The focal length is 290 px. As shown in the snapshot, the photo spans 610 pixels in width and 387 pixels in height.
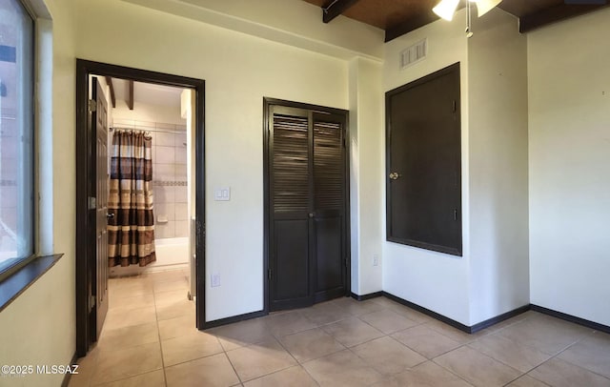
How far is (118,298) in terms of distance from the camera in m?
3.08

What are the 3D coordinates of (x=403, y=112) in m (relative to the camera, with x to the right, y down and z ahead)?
(0.98, -0.81, 2.90)

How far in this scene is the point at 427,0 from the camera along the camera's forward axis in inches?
98.3

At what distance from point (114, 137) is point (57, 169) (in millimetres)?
2867

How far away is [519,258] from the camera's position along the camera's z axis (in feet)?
8.82

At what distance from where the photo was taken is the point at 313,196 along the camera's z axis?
292 cm

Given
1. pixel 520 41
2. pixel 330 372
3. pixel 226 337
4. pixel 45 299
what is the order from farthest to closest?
pixel 520 41 > pixel 226 337 > pixel 330 372 > pixel 45 299

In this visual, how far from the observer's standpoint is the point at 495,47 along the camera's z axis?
2.50 m

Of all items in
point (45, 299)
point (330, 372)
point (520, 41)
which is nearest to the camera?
point (45, 299)

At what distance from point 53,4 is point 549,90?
368 centimetres

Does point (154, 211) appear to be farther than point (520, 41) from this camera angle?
Yes

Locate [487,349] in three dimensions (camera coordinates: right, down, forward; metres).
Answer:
(1.30, 1.11, 2.08)

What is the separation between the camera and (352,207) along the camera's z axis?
3096mm

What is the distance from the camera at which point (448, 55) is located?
2.45 m

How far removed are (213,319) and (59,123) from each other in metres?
1.76

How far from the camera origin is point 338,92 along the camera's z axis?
3.08 meters

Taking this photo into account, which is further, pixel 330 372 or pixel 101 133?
pixel 101 133

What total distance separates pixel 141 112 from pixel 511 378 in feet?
17.3

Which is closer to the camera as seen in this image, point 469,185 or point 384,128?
point 469,185

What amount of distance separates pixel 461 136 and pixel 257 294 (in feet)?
7.17

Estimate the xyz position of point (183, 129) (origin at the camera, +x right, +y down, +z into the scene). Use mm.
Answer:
(-2038, -1079, 4895)

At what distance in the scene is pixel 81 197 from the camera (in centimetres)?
200

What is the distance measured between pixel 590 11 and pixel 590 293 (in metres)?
2.29
